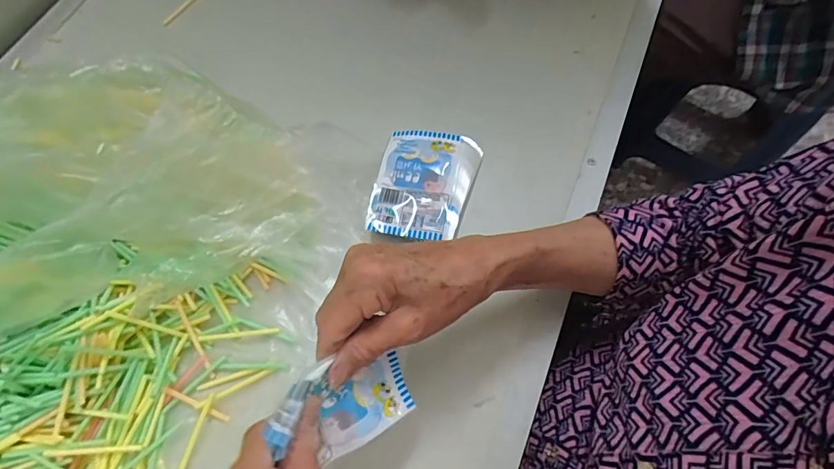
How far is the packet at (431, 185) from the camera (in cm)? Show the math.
Edge pixels: (440, 132), (405, 238)
Physical span ~ 9.8 cm
Span in pixels = sqrt((440 - 405)**2 + (238 - 132)**2) = 112 px
Focal length ~ 450 px
Depth = focal length * physical span / span in pixels = 450 * 9.8 / 112 = 39.4 cm
